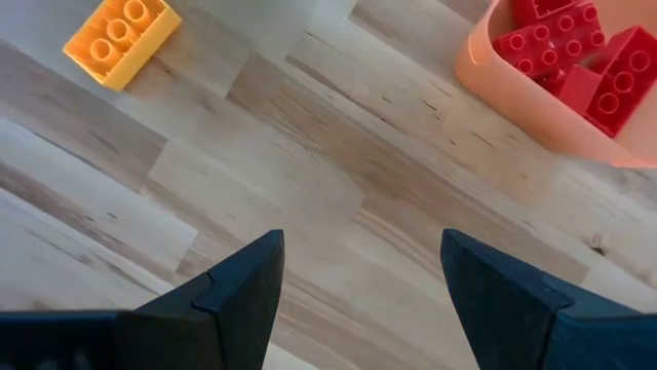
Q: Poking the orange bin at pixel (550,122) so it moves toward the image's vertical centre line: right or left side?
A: Right
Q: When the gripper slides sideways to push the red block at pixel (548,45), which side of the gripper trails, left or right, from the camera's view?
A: Left
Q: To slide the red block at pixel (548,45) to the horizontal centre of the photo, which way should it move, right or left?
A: Left
